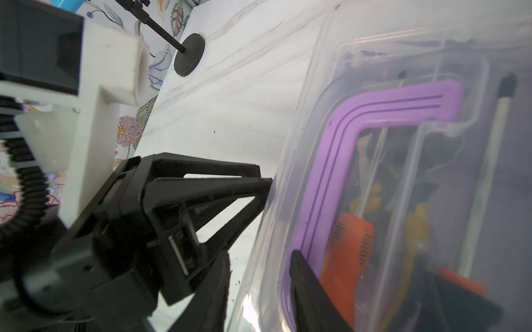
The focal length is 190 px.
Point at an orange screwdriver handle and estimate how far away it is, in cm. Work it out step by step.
Location: (350, 248)
Endpoints: (323, 264), (361, 273)
Span in pixels = √((361 - 323)² + (273 - 264)²) = 39 px
Physical span ≈ 1.8 cm
Distance = focal length × physical span / span in pixels = 190 × 1.8 / 39 = 8.8 cm
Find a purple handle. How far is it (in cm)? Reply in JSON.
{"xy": [412, 105], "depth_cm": 7.9}
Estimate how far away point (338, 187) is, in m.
0.096
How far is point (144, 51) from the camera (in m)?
0.091
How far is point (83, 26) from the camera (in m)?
0.076
